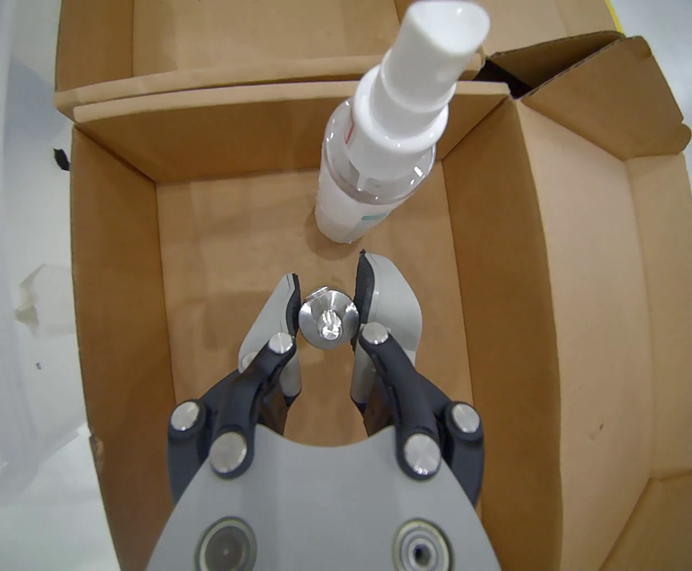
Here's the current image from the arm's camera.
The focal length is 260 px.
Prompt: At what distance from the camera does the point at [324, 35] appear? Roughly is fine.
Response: 19 cm

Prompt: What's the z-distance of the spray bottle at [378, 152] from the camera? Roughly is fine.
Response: 7 cm

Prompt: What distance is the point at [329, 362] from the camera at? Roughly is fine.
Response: 18 cm

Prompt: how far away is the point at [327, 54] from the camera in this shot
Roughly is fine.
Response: 19 cm

